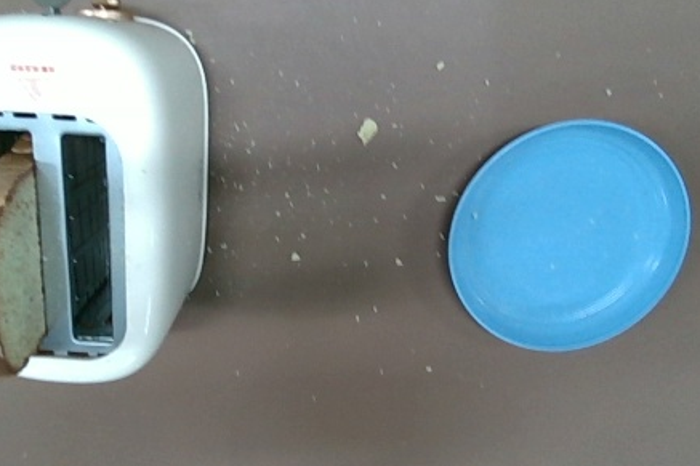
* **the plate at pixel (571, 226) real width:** 19.8 cm
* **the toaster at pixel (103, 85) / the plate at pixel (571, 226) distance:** 38.8 cm
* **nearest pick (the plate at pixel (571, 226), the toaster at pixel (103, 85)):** the toaster
